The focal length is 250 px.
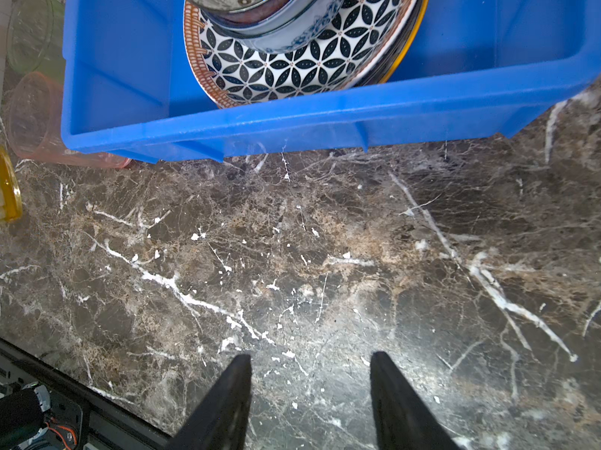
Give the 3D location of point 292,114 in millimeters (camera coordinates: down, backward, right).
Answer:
(-57, -140, -4)

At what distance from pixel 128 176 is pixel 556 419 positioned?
477 mm

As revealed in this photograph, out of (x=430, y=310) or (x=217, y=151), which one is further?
(x=217, y=151)

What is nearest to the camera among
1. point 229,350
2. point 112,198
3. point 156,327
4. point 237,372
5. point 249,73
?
point 237,372

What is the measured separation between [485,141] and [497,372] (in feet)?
0.528

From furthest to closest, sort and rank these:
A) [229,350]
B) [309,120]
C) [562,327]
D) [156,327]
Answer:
[156,327]
[229,350]
[562,327]
[309,120]

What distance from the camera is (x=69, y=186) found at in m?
0.397

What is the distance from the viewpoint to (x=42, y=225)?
16.65 inches

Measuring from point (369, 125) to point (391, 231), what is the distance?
8.6 cm

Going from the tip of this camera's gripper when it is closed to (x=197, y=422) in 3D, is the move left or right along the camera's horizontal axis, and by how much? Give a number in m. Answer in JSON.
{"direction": "left", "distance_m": 0.029}

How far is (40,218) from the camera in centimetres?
42.6

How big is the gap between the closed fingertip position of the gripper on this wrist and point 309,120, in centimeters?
11.5

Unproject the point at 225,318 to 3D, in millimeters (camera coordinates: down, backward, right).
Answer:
(94, -275, -79)

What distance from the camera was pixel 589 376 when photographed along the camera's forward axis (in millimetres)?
158

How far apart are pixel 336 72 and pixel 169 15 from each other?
0.816 feet

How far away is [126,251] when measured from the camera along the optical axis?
0.342 m

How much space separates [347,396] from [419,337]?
8.1 cm

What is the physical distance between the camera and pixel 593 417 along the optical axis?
0.513 ft

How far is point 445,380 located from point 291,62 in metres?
0.273

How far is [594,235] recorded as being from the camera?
15.8cm

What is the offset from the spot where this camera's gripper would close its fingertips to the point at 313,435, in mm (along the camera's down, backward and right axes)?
(131, -138, 9)

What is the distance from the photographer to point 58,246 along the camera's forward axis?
15.88 inches

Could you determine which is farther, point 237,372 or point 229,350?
point 229,350

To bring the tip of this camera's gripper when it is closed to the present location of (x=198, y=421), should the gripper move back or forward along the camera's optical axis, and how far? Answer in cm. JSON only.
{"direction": "back", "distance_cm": 3.0}

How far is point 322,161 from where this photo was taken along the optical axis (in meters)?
0.237

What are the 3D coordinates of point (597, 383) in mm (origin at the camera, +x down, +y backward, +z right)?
(97, -156, 194)

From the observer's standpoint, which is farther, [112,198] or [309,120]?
[112,198]
